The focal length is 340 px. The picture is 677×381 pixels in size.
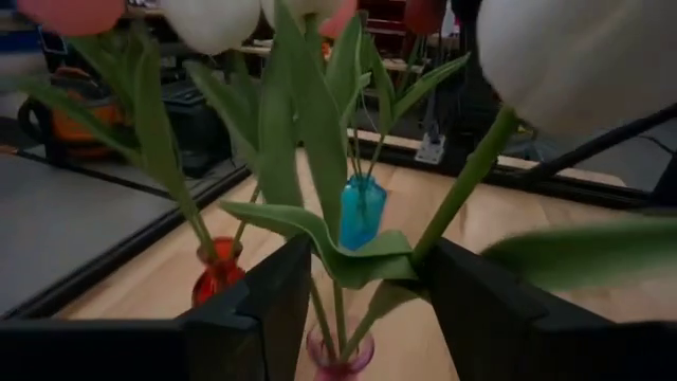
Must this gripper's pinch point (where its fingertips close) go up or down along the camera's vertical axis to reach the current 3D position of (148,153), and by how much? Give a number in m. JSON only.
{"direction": "up", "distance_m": 0.040}

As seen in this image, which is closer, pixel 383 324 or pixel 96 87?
pixel 383 324

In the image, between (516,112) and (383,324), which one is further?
(383,324)

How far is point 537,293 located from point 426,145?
74.8cm

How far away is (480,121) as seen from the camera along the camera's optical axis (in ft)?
2.095

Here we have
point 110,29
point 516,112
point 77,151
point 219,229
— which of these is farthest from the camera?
point 77,151

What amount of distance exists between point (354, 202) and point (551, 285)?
0.353m

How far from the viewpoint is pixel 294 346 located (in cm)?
8.1

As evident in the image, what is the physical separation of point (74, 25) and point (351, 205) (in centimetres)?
35.4

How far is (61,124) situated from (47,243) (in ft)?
3.411

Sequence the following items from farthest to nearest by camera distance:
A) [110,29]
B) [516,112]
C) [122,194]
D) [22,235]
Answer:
[122,194], [22,235], [110,29], [516,112]

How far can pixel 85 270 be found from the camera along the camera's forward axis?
0.387m

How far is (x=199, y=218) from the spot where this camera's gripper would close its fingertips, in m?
0.176

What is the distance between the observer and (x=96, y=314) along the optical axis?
0.353 meters

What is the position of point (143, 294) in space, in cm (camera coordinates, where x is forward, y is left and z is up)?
(38.1, 22.1, -11.3)

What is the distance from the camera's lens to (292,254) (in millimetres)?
88

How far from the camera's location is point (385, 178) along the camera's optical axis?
0.685 m

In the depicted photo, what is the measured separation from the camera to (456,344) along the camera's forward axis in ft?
0.281

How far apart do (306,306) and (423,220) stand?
0.488m

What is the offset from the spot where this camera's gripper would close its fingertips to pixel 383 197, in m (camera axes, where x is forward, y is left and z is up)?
(0.361, -0.048, 0.014)

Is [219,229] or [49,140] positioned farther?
[49,140]

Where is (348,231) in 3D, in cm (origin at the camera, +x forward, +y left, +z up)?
(46.5, -1.1, -5.1)

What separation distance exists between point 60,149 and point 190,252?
260.1 cm

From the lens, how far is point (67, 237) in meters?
1.710

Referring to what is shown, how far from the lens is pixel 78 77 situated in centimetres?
234.6

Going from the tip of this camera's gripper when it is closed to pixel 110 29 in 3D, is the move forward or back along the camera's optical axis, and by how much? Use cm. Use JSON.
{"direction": "forward", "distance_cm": 2.0}

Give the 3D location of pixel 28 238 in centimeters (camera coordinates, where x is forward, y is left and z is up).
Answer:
(168.8, 155.7, -22.4)
